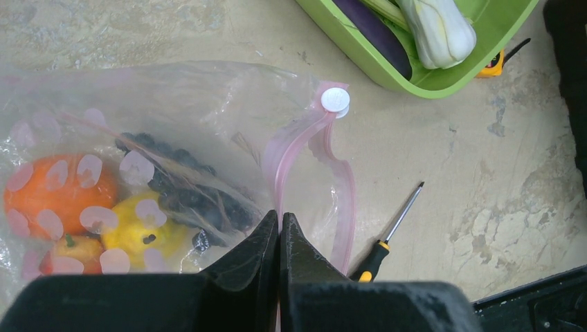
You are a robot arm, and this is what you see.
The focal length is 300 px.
From where the picture was taken, the spot at pixel (x=573, y=298) is about 47 cm away.
From where the picture was taken, the spot at pixel (x=349, y=28) is about 28 cm away.
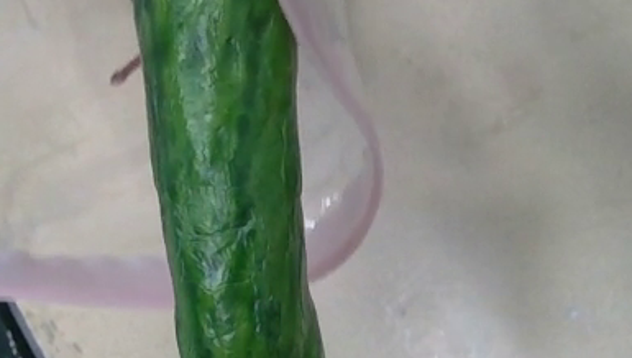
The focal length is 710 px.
From where the picture was taken, the spot at pixel (x=84, y=325) is about 35 cm away.
From where the picture was taken, the spot at pixel (x=334, y=317) is about 29 cm away.
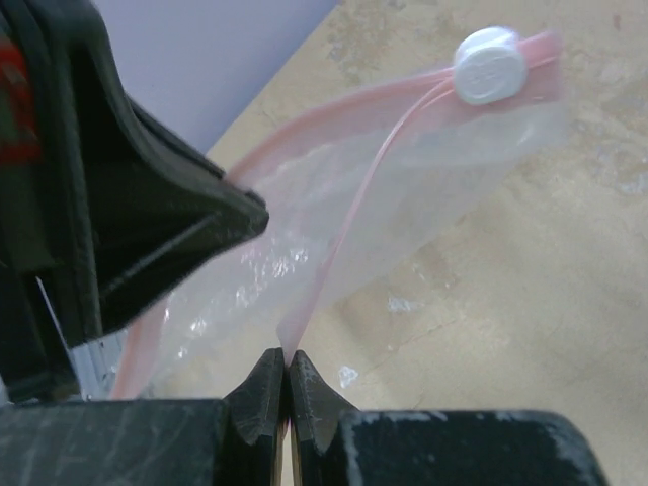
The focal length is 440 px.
From where the picture was taken, the spot at pixel (x=173, y=80) is about 49 cm away.
From where the picture was taken, the spot at pixel (x=234, y=275) is about 44 cm away.
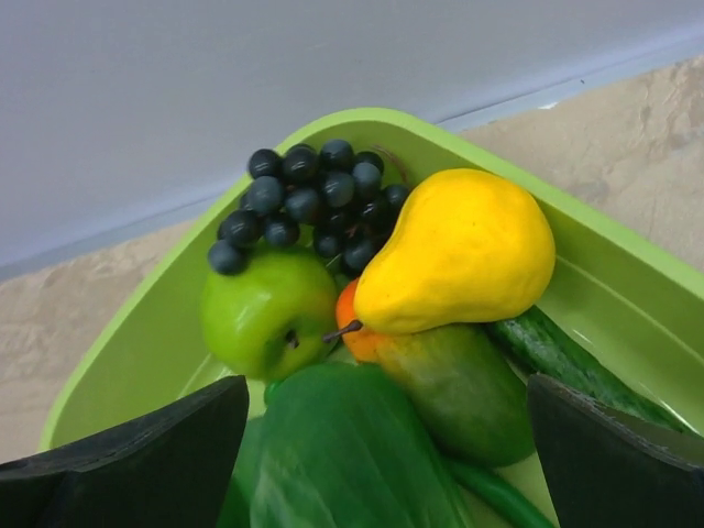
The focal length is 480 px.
From where the picture was taken, the spot at pixel (x=570, y=485) is about 10 cm away.
From where the picture was taken, the spot at pixel (x=319, y=446) is about 18 cm away.
